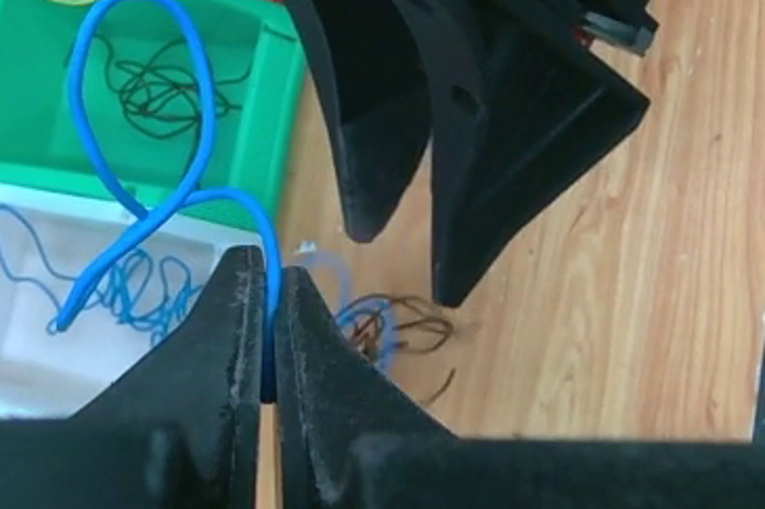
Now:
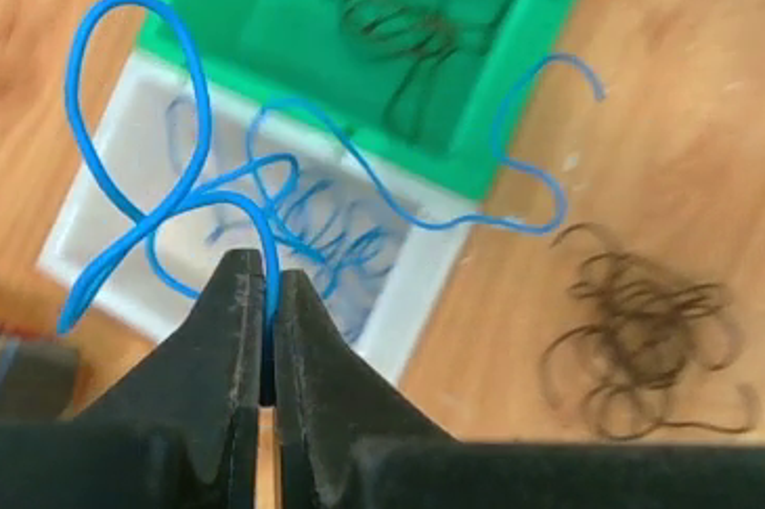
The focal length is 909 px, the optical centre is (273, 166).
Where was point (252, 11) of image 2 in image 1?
[54, 123]
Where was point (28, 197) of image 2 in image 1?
out of view
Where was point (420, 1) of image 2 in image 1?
[186, 78]
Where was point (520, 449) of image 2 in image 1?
on the gripper
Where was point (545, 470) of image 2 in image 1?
on the gripper
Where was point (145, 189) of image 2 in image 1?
out of view
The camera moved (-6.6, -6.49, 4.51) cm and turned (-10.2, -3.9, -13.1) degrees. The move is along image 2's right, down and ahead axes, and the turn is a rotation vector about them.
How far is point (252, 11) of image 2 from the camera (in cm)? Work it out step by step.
Same point in image 1: (54, 123)
Lens distortion: small
Corrected for the turn = (54, 123) rotated by (10.2, 3.9, 13.1) degrees = (147, -82)
Disparity in x = 147 − 252 = -105 px
Pixels from centre = 147 − 273 = -126 px
Depth = (focal length × move right − pixels from centre × move ahead) / disparity = (909 × (-6.6) − (-126) × 4.51) / (-105) = (-5999.4 − (-568.26)) / (-105) = -5431.14 / (-105) = 51.7 cm
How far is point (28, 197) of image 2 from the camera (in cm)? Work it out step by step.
Same point in image 1: out of view, so can't triangulate
Depth ≈ 56.3 cm
